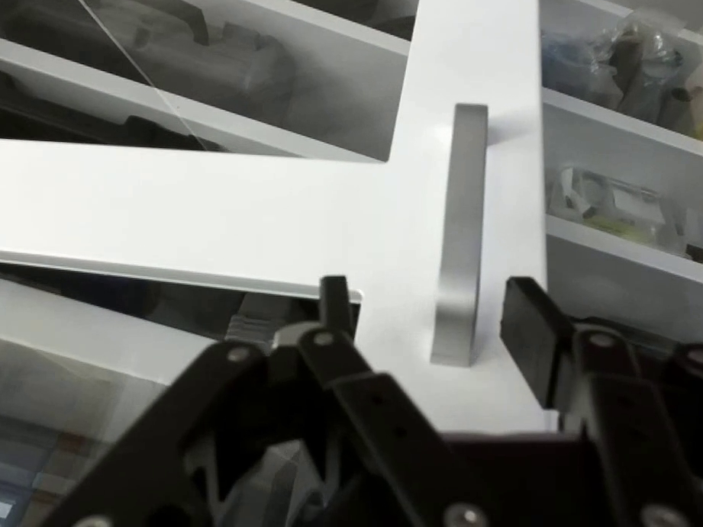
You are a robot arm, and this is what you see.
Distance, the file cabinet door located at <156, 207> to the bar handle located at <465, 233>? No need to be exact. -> Approx. 12 centimetres
